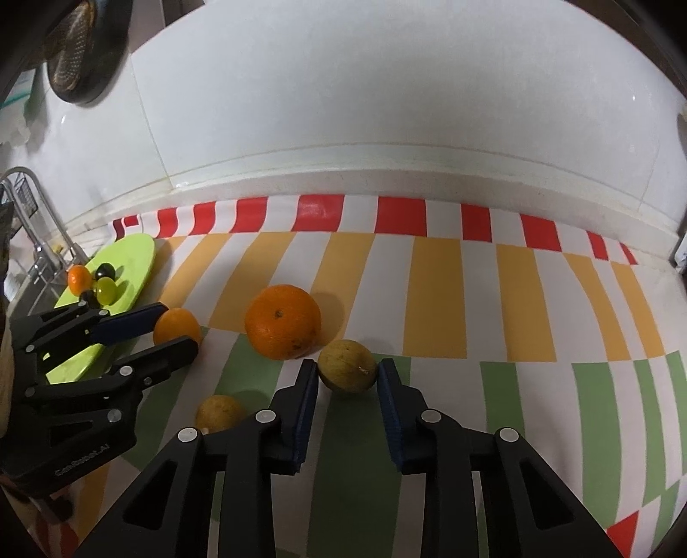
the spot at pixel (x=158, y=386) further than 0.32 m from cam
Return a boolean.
False

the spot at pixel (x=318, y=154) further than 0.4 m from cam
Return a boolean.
False

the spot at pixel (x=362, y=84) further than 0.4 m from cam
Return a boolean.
False

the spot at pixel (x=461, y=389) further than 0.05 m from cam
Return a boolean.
True

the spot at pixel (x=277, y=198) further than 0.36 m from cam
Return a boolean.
False

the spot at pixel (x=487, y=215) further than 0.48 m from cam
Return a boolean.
False

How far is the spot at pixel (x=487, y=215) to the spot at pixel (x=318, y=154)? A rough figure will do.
0.16 m

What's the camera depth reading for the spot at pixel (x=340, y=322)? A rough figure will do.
0.16 m

